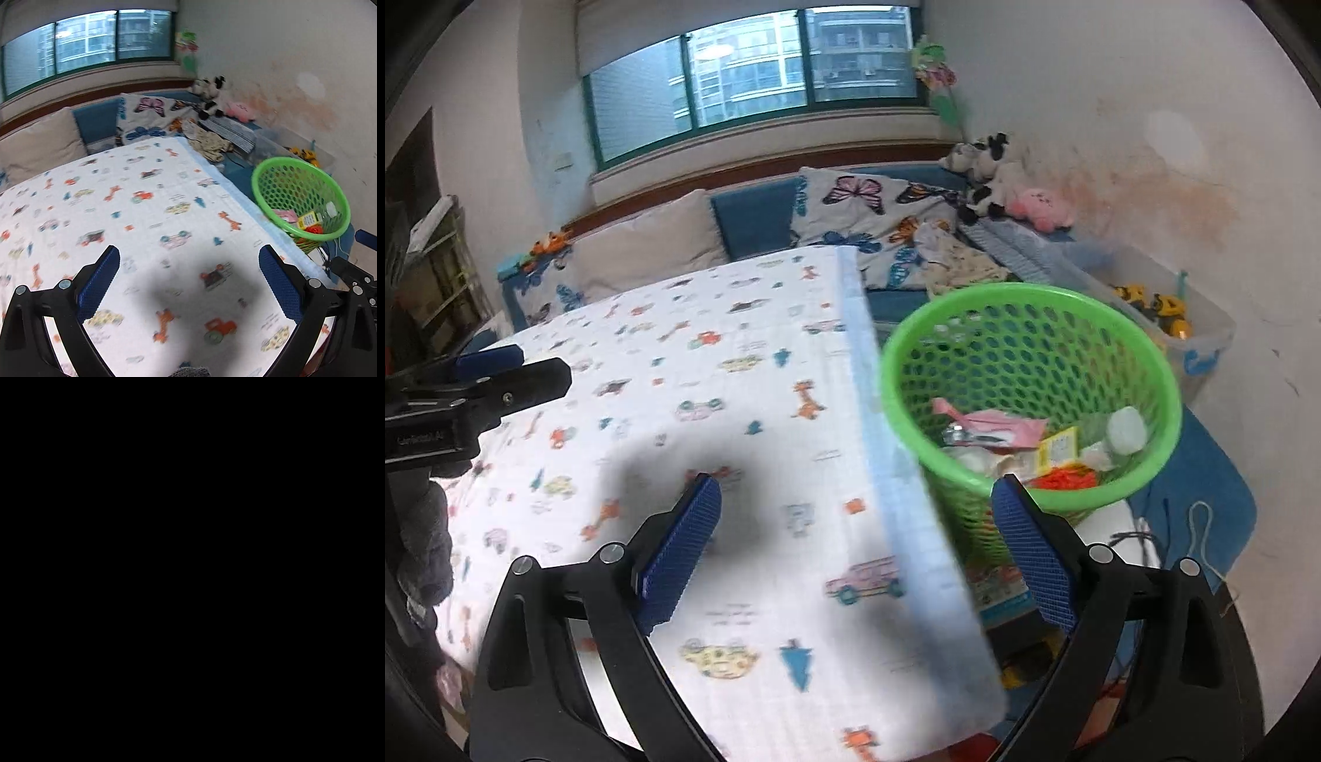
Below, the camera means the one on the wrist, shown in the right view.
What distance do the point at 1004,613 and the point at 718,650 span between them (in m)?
0.341

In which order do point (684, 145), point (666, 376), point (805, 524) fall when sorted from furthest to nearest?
point (684, 145), point (666, 376), point (805, 524)

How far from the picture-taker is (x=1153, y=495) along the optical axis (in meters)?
0.457

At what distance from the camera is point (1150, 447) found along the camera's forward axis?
0.672 feet

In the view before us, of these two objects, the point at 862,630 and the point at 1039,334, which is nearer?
the point at 862,630

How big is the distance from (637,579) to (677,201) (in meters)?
1.337

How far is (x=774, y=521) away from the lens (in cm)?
22.7

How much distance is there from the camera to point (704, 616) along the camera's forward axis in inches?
6.80

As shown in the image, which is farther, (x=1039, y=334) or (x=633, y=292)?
(x=633, y=292)

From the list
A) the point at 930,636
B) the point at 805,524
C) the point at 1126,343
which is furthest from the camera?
the point at 1126,343

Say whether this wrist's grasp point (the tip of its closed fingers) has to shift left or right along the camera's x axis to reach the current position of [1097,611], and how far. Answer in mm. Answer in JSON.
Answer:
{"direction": "right", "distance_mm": 48}

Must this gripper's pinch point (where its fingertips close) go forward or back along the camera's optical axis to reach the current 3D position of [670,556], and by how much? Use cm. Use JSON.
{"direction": "back", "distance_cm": 5.5}

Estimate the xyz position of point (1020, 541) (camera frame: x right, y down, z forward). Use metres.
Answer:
(0.048, 0.047, 0.089)

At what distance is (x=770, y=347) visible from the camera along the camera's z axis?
38.7 centimetres

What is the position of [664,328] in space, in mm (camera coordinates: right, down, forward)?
(-269, -70, 455)

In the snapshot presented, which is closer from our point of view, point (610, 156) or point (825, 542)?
point (825, 542)

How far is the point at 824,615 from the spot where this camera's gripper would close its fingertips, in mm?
111

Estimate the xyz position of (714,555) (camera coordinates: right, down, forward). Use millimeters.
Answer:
(-93, 118, 206)

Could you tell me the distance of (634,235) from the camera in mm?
1030

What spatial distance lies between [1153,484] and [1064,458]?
0.421 m

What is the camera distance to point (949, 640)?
15.4 centimetres

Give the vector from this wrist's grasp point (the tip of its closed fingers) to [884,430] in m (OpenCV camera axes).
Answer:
(0.021, 0.003, 0.150)

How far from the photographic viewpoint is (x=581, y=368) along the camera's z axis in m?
0.402

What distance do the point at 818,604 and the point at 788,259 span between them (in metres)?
0.545

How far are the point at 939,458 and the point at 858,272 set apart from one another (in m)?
0.371

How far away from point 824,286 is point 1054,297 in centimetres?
30.3

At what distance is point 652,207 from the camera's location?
1.316 metres
